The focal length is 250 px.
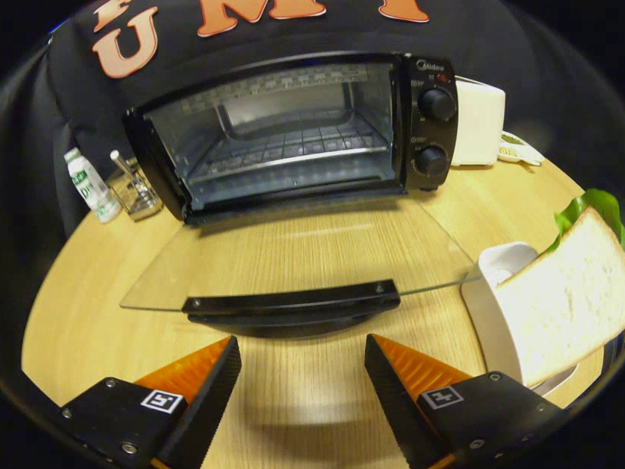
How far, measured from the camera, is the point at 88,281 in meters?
0.259

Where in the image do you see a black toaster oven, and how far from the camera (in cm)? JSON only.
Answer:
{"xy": [427, 122], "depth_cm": 20.7}

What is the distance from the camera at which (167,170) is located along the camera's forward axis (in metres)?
0.238

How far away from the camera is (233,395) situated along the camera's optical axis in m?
0.150

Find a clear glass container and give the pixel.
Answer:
(134, 190)

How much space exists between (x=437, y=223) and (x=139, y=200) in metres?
0.446

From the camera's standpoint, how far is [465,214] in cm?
26.3

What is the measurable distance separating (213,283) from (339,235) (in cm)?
14.4

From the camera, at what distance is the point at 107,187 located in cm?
35.4

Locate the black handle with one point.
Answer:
[292, 302]

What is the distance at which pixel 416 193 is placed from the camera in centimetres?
30.1

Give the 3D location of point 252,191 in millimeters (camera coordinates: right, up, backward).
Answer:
(-71, 60, -288)

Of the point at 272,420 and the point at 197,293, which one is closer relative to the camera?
the point at 272,420

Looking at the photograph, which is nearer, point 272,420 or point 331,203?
point 272,420

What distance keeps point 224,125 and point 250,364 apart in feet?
1.373

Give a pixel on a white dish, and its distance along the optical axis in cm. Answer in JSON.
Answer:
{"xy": [492, 314], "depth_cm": 13.9}

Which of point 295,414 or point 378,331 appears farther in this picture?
point 378,331

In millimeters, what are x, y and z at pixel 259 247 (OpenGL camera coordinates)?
(-57, -16, -264)

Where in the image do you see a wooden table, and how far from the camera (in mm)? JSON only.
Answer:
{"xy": [299, 405], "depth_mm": 142}

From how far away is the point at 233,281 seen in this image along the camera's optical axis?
0.771ft

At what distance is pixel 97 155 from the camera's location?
0.657m

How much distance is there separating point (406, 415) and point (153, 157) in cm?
31.6

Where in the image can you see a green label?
(80, 176)
